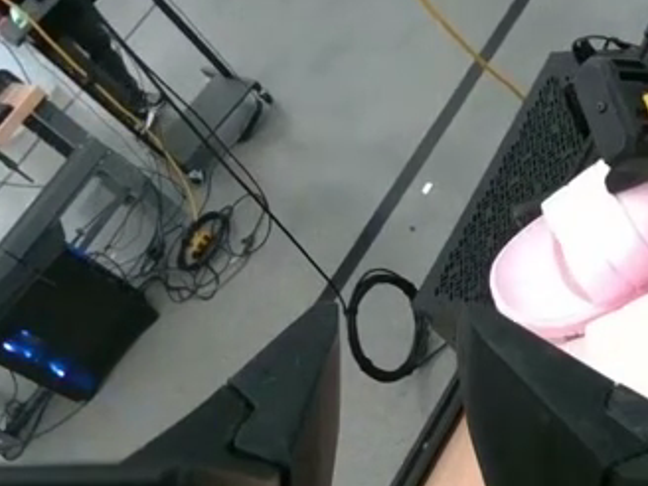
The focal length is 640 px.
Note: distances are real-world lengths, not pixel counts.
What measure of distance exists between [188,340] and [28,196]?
91.9 centimetres

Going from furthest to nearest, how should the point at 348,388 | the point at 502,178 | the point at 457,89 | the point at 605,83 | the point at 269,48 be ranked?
the point at 269,48 → the point at 457,89 → the point at 348,388 → the point at 502,178 → the point at 605,83

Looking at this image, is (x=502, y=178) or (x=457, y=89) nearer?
(x=502, y=178)

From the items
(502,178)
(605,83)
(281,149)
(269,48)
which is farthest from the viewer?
(269,48)

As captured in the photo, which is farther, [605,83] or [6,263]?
[6,263]

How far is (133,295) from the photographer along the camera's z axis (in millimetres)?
2545

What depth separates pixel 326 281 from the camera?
83.40 inches

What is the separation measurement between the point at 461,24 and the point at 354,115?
0.549m

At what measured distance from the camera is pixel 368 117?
8.163 feet

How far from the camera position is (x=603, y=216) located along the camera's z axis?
39.9cm

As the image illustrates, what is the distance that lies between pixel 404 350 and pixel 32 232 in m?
1.566

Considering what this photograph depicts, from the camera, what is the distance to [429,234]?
1974 mm

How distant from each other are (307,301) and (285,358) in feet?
6.731

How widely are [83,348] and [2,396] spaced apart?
0.569m

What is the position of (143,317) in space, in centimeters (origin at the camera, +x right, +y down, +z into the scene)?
(-71.8, 29.3, 257.9)

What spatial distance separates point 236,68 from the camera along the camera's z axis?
3.421 meters

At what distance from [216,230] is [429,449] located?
2.132 meters

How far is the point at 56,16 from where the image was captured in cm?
237.1

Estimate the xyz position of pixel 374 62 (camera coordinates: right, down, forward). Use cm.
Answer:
(21.5, -77.0, 269.6)

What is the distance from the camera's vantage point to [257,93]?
9.522ft

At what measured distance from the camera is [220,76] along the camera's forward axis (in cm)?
315.7

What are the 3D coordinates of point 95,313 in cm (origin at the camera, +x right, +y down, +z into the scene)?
(-86.6, 26.5, 246.4)

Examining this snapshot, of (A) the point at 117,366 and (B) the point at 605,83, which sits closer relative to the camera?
(B) the point at 605,83
